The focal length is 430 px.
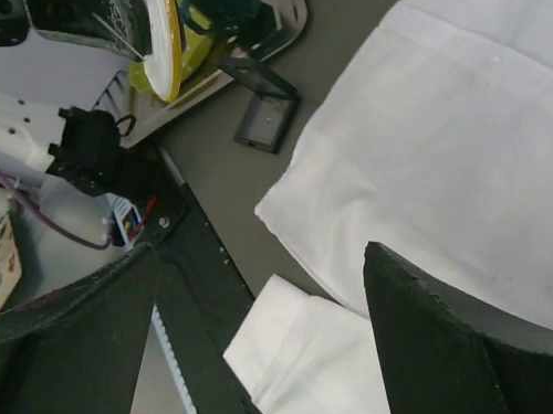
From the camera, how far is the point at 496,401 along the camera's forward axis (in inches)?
2.64

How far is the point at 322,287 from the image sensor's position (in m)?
0.383

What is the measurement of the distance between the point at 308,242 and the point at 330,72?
0.618 ft

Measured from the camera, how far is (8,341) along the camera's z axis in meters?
0.069

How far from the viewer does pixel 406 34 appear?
1.346 ft

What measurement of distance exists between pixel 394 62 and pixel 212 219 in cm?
26.1

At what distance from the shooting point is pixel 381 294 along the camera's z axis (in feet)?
0.426

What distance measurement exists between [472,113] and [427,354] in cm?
30.2

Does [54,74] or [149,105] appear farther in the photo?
[54,74]

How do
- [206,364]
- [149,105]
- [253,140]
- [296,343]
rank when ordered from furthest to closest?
[149,105] > [253,140] > [206,364] > [296,343]

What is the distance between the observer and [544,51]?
12.78 inches

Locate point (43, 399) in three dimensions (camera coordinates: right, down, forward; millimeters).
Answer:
(-40, 33, 74)

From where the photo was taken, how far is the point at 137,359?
0.129 m

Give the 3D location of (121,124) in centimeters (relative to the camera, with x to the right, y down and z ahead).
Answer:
(-25.8, -13.8, 71.1)

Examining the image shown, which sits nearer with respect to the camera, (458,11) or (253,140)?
(458,11)

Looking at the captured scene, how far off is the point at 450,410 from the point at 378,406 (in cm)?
26.6

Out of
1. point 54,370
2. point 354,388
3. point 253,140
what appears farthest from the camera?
point 253,140

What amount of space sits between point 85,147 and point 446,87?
0.384 metres

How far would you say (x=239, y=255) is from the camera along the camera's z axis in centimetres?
46.4

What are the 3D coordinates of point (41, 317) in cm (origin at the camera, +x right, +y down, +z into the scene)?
(-4.6, 2.2, 8.4)

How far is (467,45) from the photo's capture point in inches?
14.44

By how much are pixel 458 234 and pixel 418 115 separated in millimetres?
115
